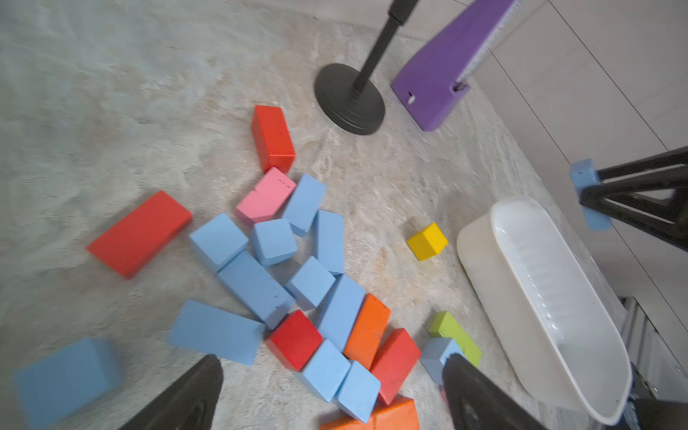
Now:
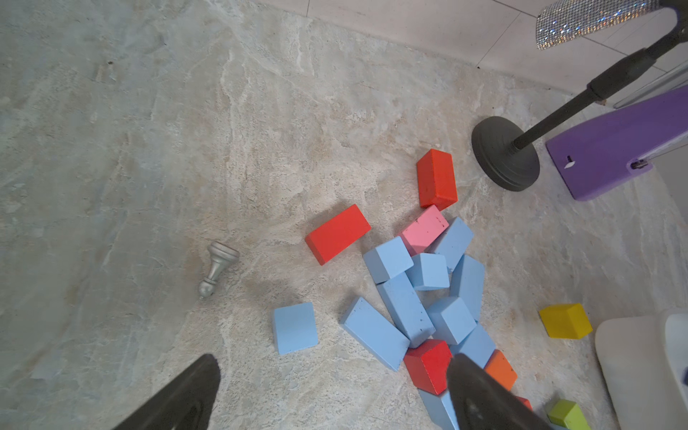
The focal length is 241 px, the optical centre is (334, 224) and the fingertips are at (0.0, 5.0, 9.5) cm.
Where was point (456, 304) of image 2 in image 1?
[307, 265]
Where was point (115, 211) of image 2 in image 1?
out of view
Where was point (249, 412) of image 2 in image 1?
out of view
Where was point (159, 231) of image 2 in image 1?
out of view
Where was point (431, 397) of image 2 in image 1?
[298, 374]
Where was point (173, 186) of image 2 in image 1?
out of view
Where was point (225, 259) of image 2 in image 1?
out of view
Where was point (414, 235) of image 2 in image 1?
[252, 207]
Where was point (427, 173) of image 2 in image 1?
[259, 134]
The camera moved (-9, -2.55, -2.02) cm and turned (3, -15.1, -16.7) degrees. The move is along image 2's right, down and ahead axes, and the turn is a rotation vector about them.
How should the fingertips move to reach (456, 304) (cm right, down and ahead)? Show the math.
In image 1: (307, 265)
Lens distortion: small
Corrected for the turn = (307, 265) rotated by (-3, 15.1, 16.7) degrees = (357, 278)
Shift in x = 357 − 456 = -99 px
Pixels from centre = 357 − 334 = 23 px
Depth = (focal length × move right − pixels from centre × move ahead) / shift = (241 × (-9) − 23 × (-2.02)) / (-99) = (-2169 − (-46.46)) / (-99) = -2122.54 / (-99) = 21.4 cm
Right of the camera ≈ 10.9 cm
Down from the camera ≈ 6.6 cm
From the fingertips = (right, down, depth) − fingertips = (10.9, 6.6, 21.4) − (0.0, 5.0, 9.5) = (10.9, 1.6, 11.9) cm
Between the fingers? no
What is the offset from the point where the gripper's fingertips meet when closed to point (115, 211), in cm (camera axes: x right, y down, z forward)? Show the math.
In image 1: out of view, so can't triangulate
Depth by eye ≈ 18.4 cm
Right of the camera = (x − centre x) × depth / focal length = (115 − 334) × 18.4 / 241 = -16.7 cm
Down from the camera = (y − centre y) × depth / focal length = (211 − 224) × 18.4 / 241 = -1.0 cm
From the fingertips = (right, down, depth) − fingertips = (-16.7, -1.0, 18.4) − (0.0, 5.0, 9.5) = (-16.7, -6.0, 8.9) cm
Between the fingers? no
